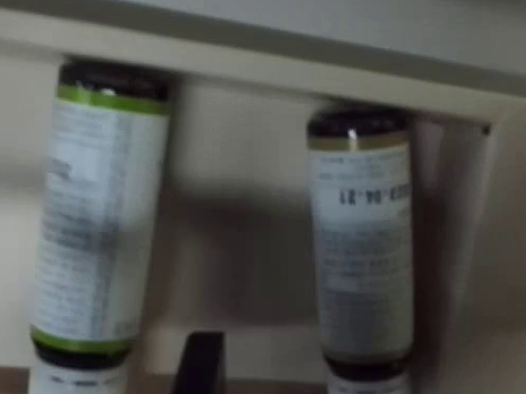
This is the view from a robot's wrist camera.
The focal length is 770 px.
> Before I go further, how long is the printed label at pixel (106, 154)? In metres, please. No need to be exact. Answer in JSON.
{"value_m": 0.05}
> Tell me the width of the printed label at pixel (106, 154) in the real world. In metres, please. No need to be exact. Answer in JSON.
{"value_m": 0.02}
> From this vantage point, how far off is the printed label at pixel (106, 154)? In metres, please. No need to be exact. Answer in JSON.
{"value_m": 0.16}
